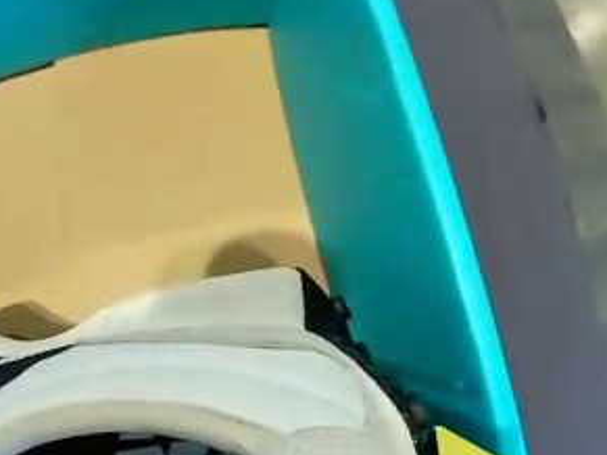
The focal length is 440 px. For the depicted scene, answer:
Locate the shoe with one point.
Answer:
(130,424)

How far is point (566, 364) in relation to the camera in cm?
27.5

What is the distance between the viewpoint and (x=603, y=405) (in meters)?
0.276

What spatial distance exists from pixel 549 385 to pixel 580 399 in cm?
4.0

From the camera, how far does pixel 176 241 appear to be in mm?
238

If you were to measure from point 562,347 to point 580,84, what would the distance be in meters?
0.252

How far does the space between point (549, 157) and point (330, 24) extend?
9.23 inches

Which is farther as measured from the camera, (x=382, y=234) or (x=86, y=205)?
(x=86, y=205)

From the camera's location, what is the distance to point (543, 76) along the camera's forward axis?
0.331m

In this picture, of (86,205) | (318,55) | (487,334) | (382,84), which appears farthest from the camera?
(86,205)

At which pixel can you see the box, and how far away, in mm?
(359, 176), 175 mm

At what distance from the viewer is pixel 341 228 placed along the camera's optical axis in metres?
0.210

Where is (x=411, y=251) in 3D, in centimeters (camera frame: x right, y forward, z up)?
(3.7, 14.5, -0.8)

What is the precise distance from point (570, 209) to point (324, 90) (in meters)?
0.238

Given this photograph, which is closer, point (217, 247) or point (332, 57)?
point (332, 57)

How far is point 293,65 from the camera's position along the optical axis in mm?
232

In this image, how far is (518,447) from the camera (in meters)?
0.112

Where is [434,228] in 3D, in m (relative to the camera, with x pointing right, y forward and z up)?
(0.039, 0.128, 0.000)

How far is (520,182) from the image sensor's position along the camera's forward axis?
298mm
